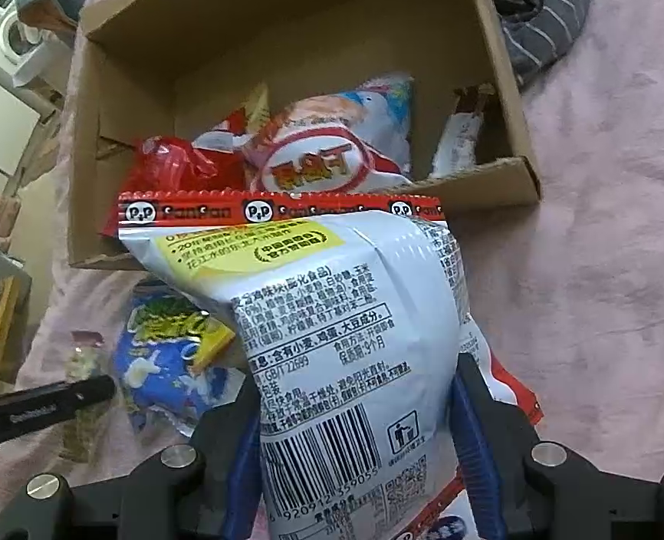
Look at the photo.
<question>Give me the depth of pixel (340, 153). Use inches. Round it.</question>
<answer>9 inches</answer>
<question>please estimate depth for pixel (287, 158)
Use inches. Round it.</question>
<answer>9 inches</answer>
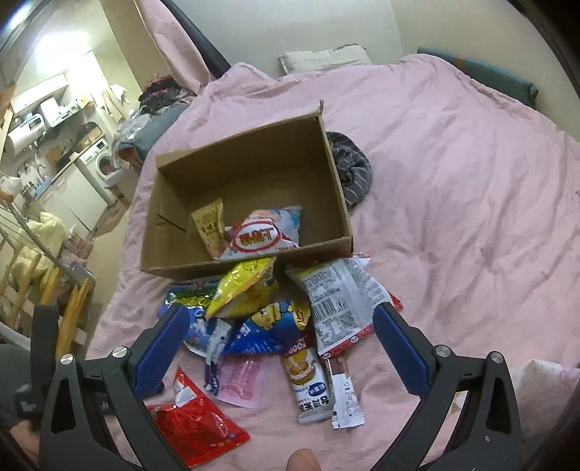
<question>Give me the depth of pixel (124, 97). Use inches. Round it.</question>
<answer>79 inches</answer>
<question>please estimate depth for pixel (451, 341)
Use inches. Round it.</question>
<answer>7 inches</answer>
